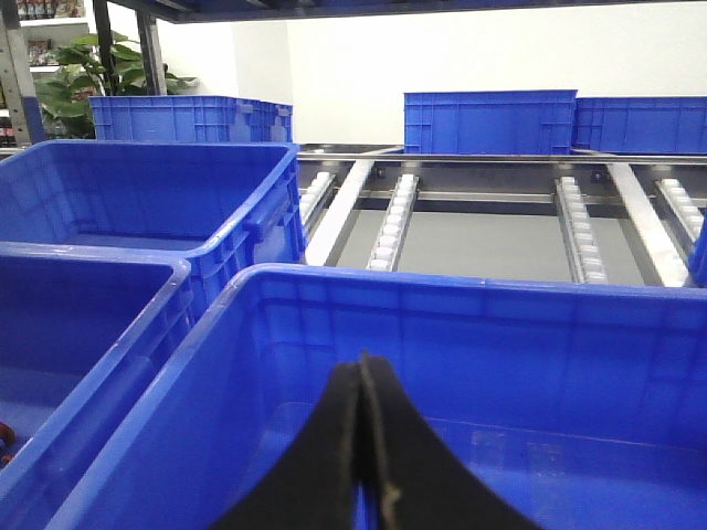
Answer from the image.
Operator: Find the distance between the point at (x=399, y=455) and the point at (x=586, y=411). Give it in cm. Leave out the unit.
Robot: 46.4
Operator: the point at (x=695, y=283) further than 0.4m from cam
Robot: Yes.
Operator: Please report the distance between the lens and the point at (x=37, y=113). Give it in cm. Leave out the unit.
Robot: 152.0
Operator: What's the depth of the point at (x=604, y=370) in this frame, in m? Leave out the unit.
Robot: 0.455
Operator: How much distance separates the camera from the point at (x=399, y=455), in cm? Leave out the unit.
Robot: 7.7
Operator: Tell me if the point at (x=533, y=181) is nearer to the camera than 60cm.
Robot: No.
